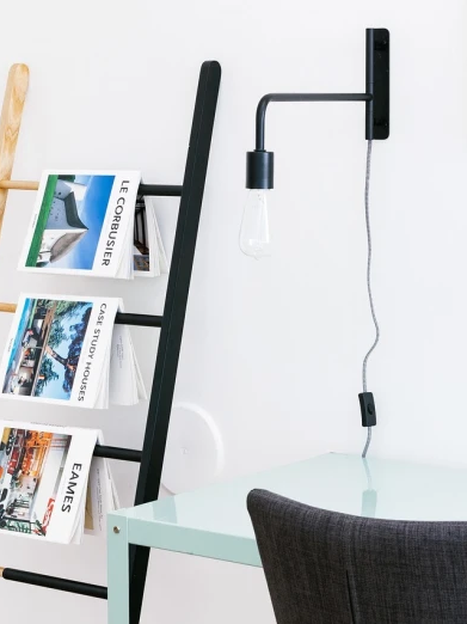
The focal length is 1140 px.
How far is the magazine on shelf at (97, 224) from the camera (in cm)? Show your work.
Opposite edges: (19, 260), (160, 260)
True span ≈ 27.6 cm
Apparent span = 160 - 19 = 141 px
Distance = focal length * true span / apparent span = 1140 * 27.6 / 141 = 223.1 cm
